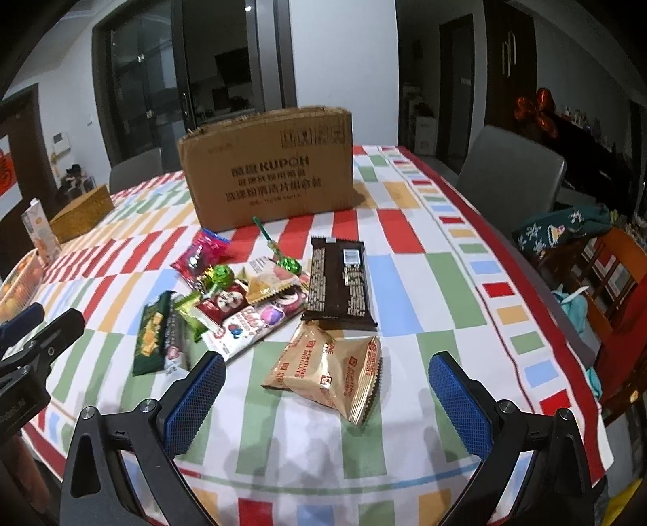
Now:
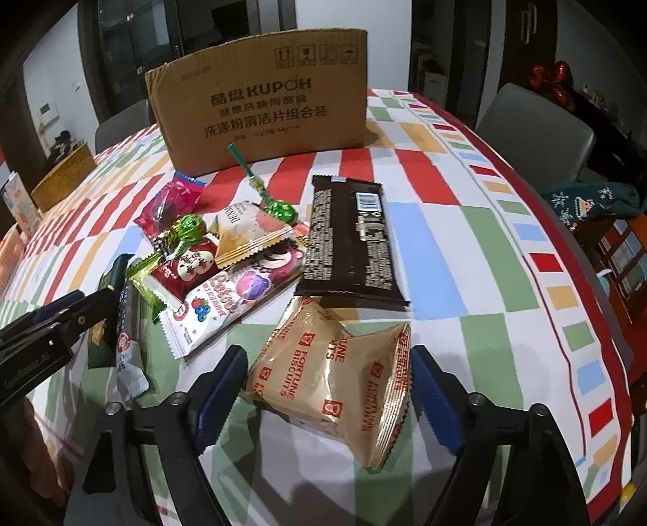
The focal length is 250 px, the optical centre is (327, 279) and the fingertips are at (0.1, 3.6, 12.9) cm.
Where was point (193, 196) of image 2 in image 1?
[221, 250]
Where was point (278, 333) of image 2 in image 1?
[291, 343]
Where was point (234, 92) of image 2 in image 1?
[249, 166]
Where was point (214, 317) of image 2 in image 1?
[246, 336]
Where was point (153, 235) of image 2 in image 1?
[189, 278]
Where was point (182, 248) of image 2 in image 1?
[216, 289]
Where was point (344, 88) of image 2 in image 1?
[334, 163]
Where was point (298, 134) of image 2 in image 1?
[299, 200]
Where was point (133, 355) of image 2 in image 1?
[182, 362]
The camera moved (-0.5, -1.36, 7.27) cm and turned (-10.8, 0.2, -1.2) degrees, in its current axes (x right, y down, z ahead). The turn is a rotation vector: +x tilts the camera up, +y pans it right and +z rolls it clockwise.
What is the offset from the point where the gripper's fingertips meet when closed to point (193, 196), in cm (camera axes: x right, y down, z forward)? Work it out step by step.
Same point in image 1: (221, 250)
Lens distortion: too large to triangulate
Estimated depth ≈ 19.7 cm
Right of the camera ≈ -12.2 cm
Down from the camera ≈ -7.6 cm
Offset = (right, down, depth) - fingertips = (-12.2, -7.6, 19.7) - (0.1, 3.6, 12.9) = (-12.3, -11.2, 6.8) cm
Between the fingers? no
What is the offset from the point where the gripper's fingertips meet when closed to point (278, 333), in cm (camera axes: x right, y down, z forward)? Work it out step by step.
Same point in image 1: (291, 343)
Lens distortion: small
Without the rotation = (291, 343) rotated by (10.8, -0.2, 1.2) degrees = (290, 294)
Disparity in y = 294 - 333 = -39 px
Pixels from centre = 294 - 279 = 15 px
Depth = (focal length * move down - pixels from centre * move ahead) / disparity = (250 * (-1.36) - 15 * 7.27) / (-39) = (-340 - 109.05) / (-39) = -449.05 / (-39) = 11.5 cm
Right of the camera = (x - centre x) * depth / focal length = (278 - 327) * 11.5 / 250 = -2.3 cm
Down from the camera = (y - centre y) * depth / focal length = (333 - 279) * 11.5 / 250 = 2.5 cm
Offset = (right, down, depth) - fingertips = (-2.3, 2.5, 11.5) - (0.1, 3.6, 12.9) = (-2.4, -1.1, -1.4) cm
Between the fingers? maybe
